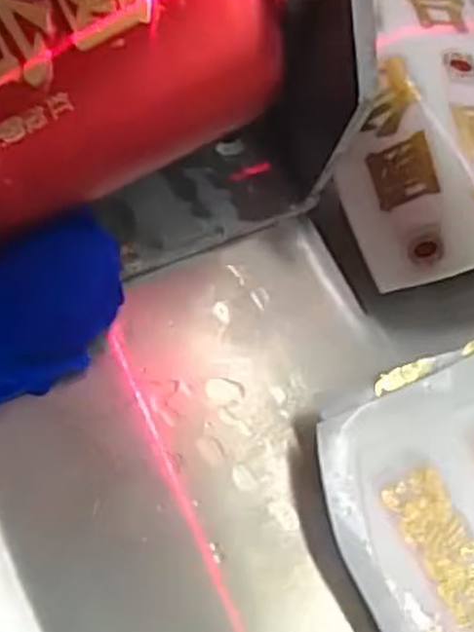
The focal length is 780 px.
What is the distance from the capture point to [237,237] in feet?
1.24

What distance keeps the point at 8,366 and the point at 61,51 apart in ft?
0.43

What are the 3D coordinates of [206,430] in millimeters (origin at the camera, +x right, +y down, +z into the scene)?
(-14, 52, 347)

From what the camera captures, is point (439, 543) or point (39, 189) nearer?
point (39, 189)

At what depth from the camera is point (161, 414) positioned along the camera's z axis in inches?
13.57

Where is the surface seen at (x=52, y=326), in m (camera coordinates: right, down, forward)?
(-0.077, 0.005, 0.322)

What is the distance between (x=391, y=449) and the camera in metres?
0.33

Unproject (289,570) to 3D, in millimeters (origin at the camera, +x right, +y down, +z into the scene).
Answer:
(22, 110, 332)

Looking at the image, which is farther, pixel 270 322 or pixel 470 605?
pixel 270 322

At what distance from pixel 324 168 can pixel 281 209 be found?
3.3 centimetres

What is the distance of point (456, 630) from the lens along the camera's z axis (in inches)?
12.34

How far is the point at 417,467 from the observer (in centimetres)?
33.2

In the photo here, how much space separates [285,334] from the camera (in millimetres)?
377

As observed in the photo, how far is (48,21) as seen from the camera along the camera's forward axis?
252 millimetres

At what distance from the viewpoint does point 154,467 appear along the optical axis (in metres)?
0.34

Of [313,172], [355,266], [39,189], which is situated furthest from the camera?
[355,266]

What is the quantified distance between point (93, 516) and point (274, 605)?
0.09m

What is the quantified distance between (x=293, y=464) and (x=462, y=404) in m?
0.08

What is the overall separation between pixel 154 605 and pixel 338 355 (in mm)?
144

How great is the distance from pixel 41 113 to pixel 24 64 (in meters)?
0.01

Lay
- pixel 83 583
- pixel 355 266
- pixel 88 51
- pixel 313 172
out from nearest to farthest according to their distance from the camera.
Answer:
1. pixel 88 51
2. pixel 83 583
3. pixel 313 172
4. pixel 355 266

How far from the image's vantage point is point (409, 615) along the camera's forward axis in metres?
0.31
